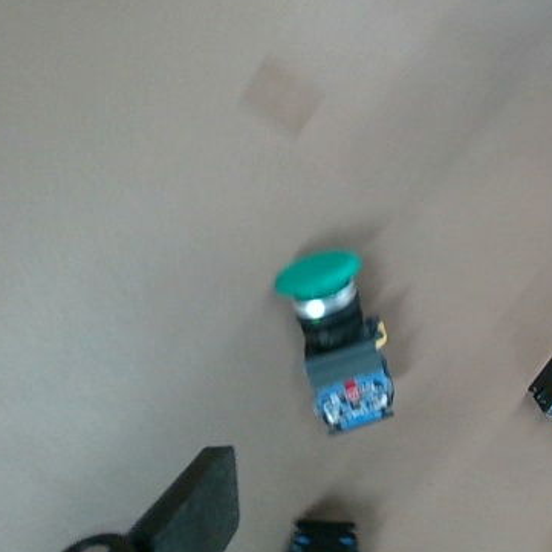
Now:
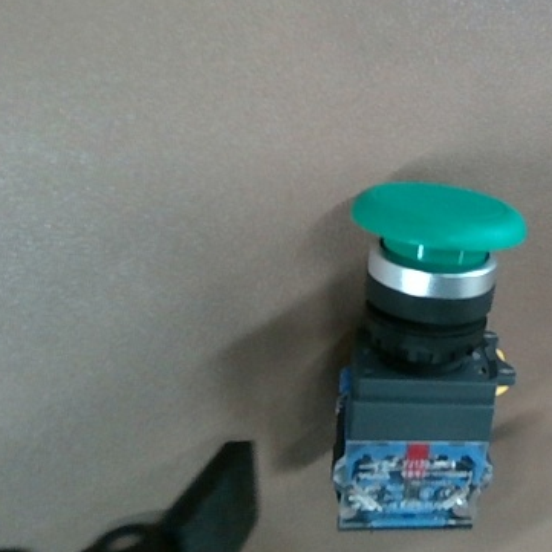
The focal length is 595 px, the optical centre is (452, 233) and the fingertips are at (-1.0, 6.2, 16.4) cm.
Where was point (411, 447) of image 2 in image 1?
[346, 384]
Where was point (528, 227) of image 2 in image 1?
[361, 260]
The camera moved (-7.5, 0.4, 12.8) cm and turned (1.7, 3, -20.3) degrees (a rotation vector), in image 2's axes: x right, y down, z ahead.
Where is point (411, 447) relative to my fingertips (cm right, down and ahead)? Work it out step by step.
Match in image 1: (346, 384)
Lens distortion: small
With the camera's turn undone = (346, 384) rotated by (-1.7, -3, 20.3) degrees = (263, 352)
Disparity in x = 263 − 411 = -148 px
Pixels from centre = 263 − 452 = -189 px
Depth = (focal length × move right − pixels from centre × move ahead) / disparity = (595 × (-7.5) − (-189) × 12.8) / (-148) = (-4462.5 − (-2419.2)) / (-148) = -2043.3 / (-148) = 13.8 cm
Right of the camera = (x − centre x) × depth / focal length = (411 − 452) × 13.8 / 595 = -1.0 cm
Down from the camera = (y − centre y) × depth / focal length = (447 − 233) × 13.8 / 595 = 5.0 cm
Offset = (right, down, depth) − fingertips = (-1.0, 5.0, 13.8) − (-1.0, 6.2, 16.4) = (0.0, -1.2, -2.6) cm
Between the fingers? maybe
